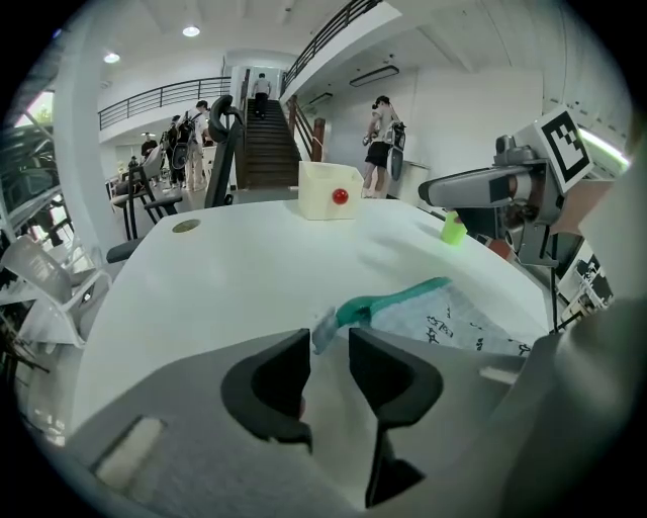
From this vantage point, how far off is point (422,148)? 189.4 cm
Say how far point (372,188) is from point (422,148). 107.4 cm
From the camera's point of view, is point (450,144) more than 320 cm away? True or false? false
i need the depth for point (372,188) 248.1 cm
